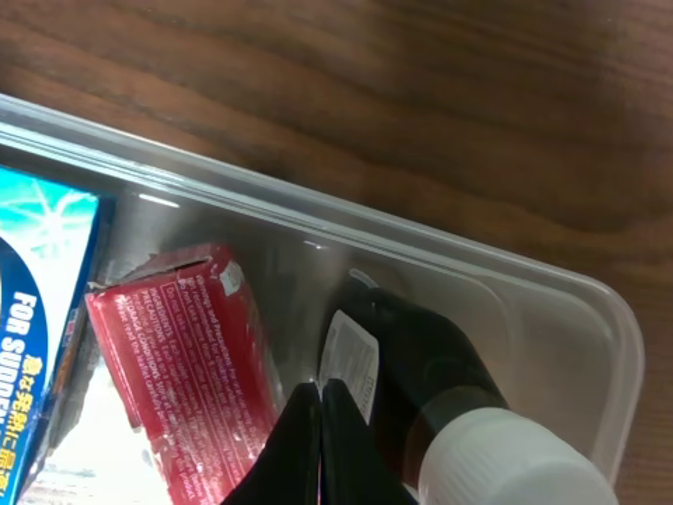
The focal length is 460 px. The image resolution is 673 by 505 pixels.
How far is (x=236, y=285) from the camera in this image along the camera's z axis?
0.108 meters

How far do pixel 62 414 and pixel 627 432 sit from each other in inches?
9.86

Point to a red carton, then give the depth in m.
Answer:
(191, 357), 0.102 m

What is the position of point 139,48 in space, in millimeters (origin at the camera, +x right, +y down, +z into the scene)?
(-71, -74, 161)

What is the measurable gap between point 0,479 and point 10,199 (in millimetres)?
84

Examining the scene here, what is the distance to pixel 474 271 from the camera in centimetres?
19.7

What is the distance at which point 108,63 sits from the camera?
0.159m

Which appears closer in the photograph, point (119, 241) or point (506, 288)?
point (119, 241)

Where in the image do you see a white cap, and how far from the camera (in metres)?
(509, 466), 0.076 metres

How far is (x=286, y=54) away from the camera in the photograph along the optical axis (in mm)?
173

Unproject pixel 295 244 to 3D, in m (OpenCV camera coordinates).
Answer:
(-0.016, -0.003, 0.179)

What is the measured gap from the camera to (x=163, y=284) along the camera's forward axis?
0.099 m

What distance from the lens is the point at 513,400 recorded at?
0.683ft

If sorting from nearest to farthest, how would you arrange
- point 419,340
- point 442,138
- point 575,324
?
point 419,340 < point 442,138 < point 575,324

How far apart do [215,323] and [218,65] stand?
0.109 metres

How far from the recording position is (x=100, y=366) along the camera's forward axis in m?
0.165

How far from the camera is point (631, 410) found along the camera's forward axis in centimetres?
22.4

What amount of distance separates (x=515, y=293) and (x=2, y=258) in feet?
0.631

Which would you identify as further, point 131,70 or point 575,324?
point 575,324
